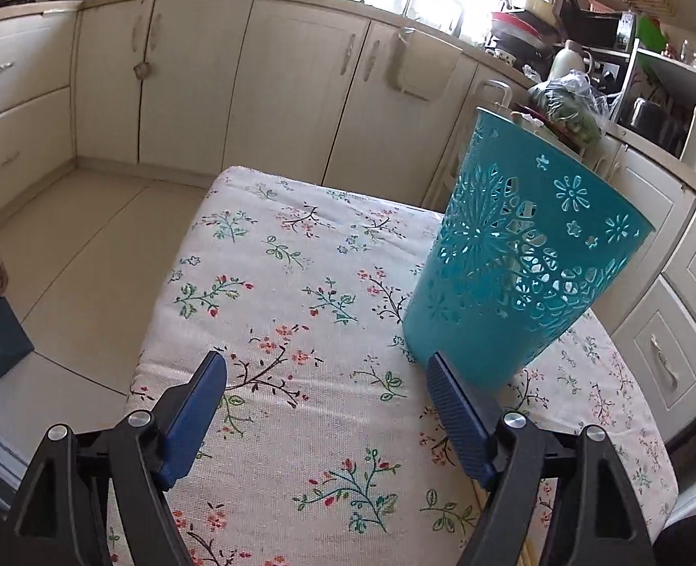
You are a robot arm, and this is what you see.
**the depth at the teal cut-out basket at (x=520, y=269)? Spell it out.**
Five inches

**What's the camera depth reading for the floral tablecloth at (x=307, y=299)? Spell it out.**
Nine inches

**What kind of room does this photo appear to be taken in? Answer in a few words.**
A kitchen

**What is the distance between the camera and the point at (x=138, y=342)? Spell it out.**
Twenty-two inches

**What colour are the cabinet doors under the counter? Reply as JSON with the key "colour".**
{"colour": "cream"}

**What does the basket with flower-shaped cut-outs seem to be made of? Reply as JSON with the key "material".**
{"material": "plastic"}

